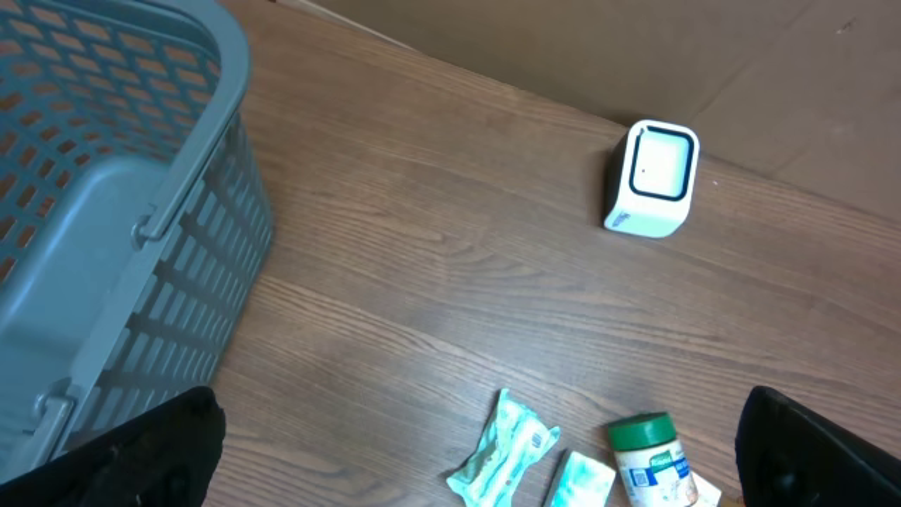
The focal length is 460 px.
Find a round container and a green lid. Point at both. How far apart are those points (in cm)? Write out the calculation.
Round container: pixel (652, 462), depth ≈ 44.8 cm
Green lid: pixel (645, 430), depth ≈ 46.0 cm
Gap in the image plane ≈ 2.8 cm
Depth gap = 46.0 − 44.8 = 1.2 cm
Distance = √(gap in the image plane² + depth gap²) = √(2.8² + 1.2²) = 3.0 cm
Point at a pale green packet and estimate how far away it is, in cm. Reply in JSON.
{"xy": [517, 441], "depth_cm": 47.6}
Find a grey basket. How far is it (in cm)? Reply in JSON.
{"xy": [142, 300], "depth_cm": 26.6}
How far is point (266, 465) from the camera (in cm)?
47.1
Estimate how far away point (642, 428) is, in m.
0.462
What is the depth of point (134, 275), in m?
0.256
